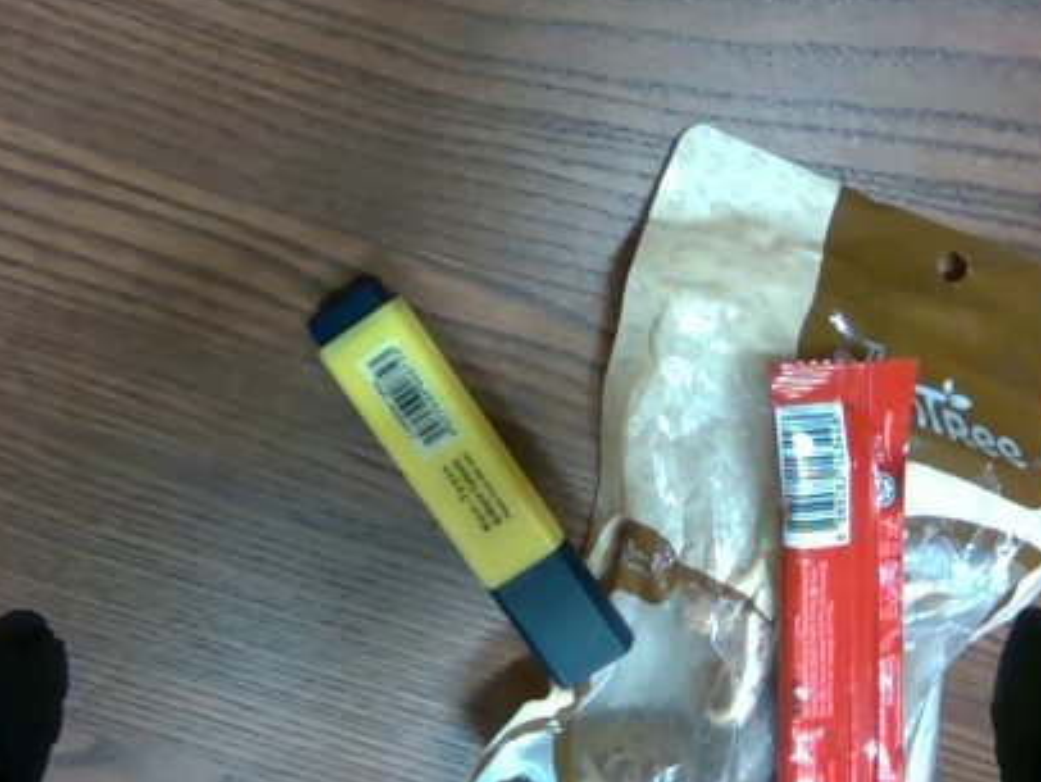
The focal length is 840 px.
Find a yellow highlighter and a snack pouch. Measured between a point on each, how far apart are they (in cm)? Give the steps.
Yellow highlighter: pixel (383, 360), depth ≈ 20.4 cm
Snack pouch: pixel (788, 270), depth ≈ 20.3 cm
Gap in the image plane ≈ 10.1 cm
Depth gap = 20.4 − 20.3 = 0.1 cm
Straight-line distance = √(gap in the image plane² + depth gap²) = √(10.1² + 0.1²) = 10.1 cm
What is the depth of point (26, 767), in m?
0.09
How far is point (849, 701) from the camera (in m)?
0.19
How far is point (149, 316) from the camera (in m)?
0.22
